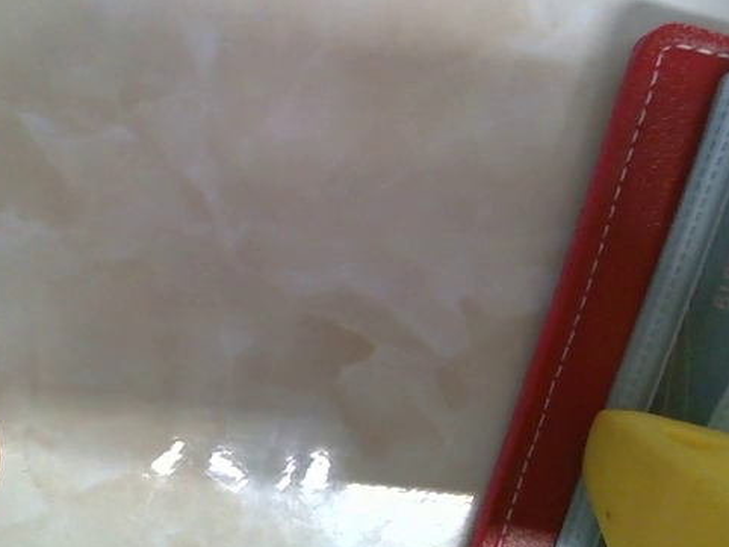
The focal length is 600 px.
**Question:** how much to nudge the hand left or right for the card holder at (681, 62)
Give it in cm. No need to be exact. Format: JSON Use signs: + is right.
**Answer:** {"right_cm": 6}

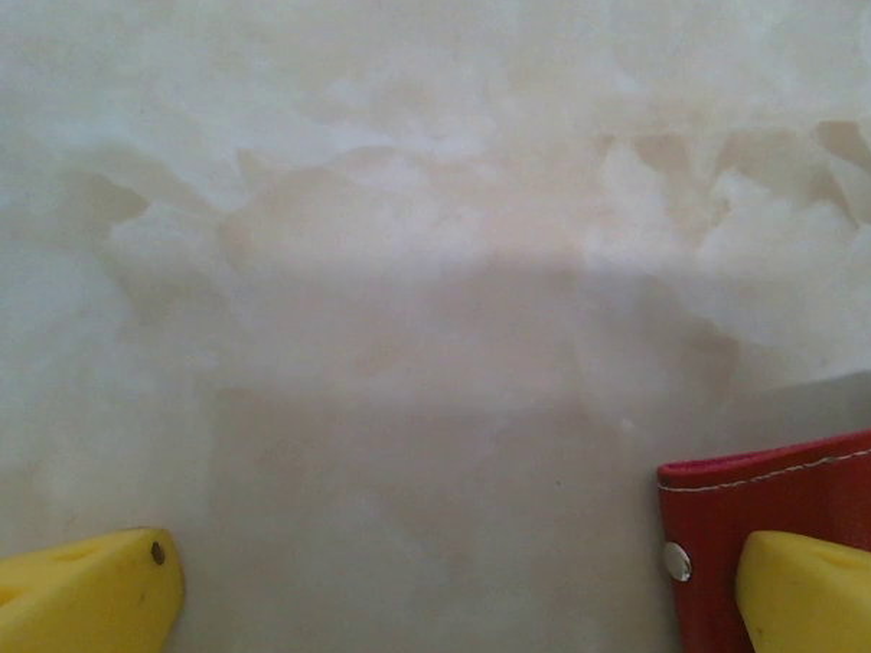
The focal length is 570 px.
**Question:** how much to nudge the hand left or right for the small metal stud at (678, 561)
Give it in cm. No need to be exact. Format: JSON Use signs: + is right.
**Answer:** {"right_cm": 4}

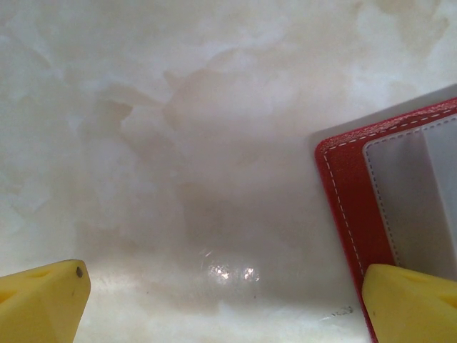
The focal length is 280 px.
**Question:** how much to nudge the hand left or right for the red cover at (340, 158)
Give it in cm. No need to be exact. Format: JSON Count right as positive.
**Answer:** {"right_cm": 4}

